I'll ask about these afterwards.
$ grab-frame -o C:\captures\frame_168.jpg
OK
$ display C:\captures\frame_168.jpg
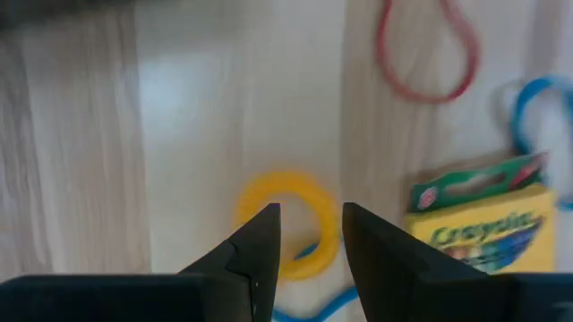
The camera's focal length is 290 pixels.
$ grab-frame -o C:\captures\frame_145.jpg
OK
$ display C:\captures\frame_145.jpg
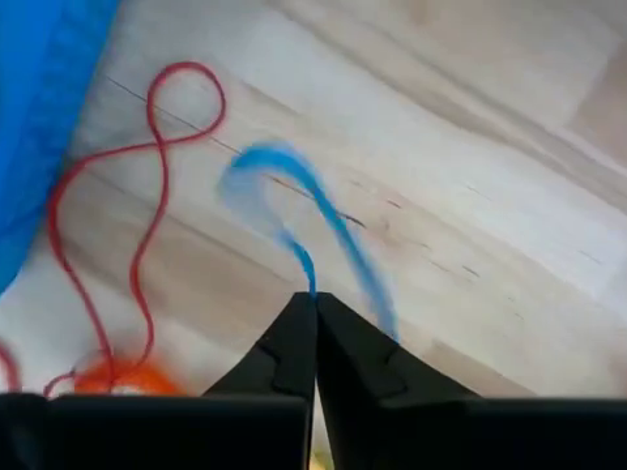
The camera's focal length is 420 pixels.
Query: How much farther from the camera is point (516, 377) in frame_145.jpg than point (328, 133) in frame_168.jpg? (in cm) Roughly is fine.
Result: 4 centimetres
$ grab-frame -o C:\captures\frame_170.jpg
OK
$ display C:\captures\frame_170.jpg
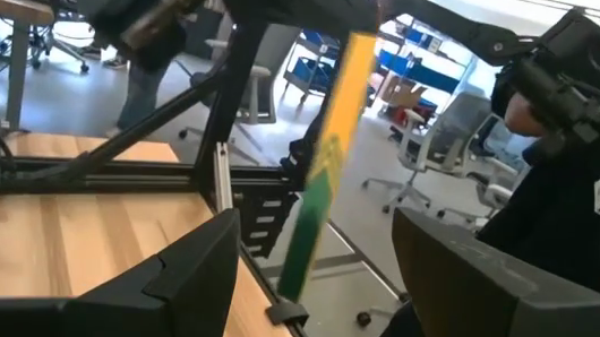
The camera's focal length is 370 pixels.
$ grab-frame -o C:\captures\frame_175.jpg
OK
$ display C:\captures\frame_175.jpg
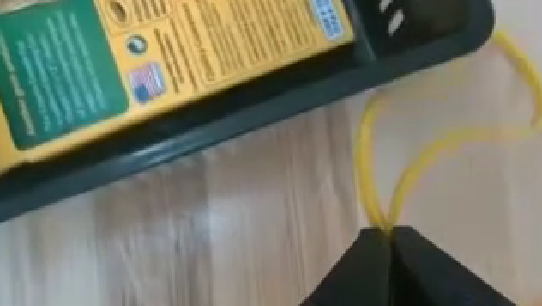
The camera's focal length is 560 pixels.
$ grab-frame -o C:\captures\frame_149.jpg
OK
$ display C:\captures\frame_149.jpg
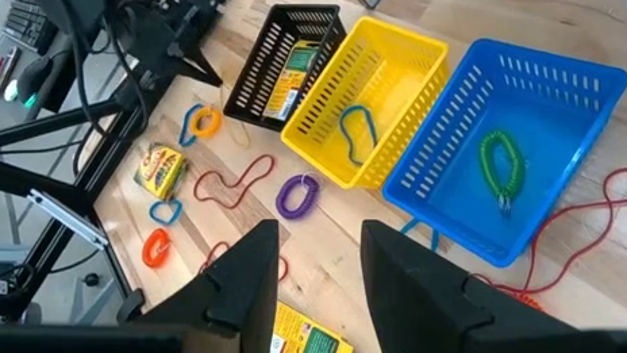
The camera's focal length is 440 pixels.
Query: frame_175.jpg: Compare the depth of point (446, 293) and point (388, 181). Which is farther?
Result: Point (388, 181)
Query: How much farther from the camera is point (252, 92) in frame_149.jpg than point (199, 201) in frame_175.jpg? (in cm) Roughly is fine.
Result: 39 centimetres
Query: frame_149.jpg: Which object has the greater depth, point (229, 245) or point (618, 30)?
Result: Point (229, 245)
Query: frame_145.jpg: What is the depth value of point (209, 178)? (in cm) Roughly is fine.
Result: 14 centimetres
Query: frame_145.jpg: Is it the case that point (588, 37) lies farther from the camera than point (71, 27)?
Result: Yes
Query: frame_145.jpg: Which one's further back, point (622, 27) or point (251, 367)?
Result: Point (622, 27)
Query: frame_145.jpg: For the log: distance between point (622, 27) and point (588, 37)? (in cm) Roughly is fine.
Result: 1 centimetre
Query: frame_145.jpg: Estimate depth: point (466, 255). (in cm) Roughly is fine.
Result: 16 centimetres
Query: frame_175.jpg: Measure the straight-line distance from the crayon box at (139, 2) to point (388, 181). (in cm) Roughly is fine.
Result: 9 centimetres
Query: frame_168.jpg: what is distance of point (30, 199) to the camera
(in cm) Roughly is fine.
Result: 12 centimetres
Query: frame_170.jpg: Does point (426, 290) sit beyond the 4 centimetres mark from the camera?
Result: Yes
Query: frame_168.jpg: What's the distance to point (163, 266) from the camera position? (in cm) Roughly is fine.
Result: 14 centimetres
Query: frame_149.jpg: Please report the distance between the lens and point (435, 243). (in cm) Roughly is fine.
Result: 39 centimetres
